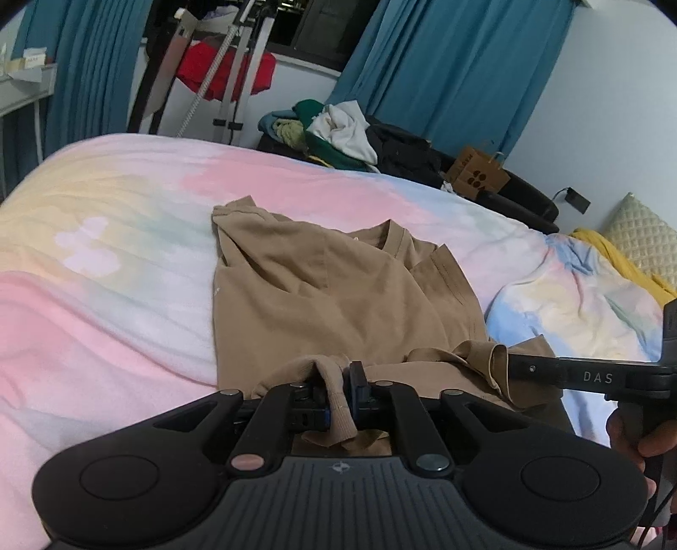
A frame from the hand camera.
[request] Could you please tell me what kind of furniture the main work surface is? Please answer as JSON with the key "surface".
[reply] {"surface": "bed"}
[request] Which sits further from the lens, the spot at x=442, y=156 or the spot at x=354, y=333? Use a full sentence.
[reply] Of the spot at x=354, y=333 and the spot at x=442, y=156, the more distant from the viewpoint is the spot at x=442, y=156.
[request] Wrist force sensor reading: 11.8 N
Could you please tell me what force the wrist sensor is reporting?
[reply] 11.8 N
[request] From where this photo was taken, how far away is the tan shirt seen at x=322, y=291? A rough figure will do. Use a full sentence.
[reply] The estimated depth of the tan shirt seen at x=322, y=291 from the camera is 261mm.
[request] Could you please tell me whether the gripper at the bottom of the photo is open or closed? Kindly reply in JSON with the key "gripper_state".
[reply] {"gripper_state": "closed"}
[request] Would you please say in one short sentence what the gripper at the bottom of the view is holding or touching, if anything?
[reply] It is pinching part of a tan cloth garment.
